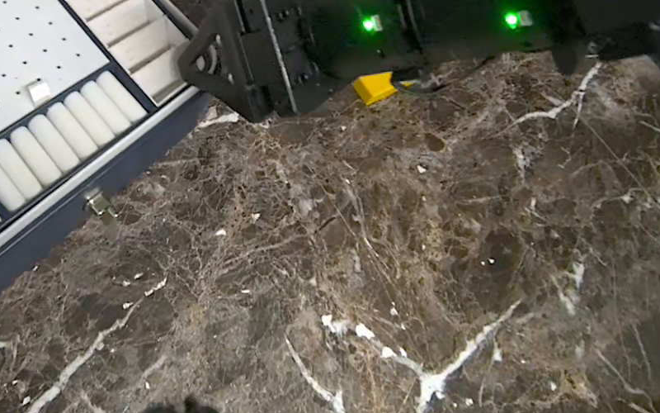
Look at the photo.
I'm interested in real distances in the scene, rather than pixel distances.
the spot at (379, 251)–the spot at (68, 117) distance - 9.5 inches
the spot at (541, 340) distance from lens - 18.3 inches
distance camera to the spot at (68, 117) - 11.8 inches
distance from the spot at (41, 232) to the spot at (475, 268) - 12.5 inches
further back: the spot at (379, 251) or the spot at (558, 218) - the spot at (558, 218)
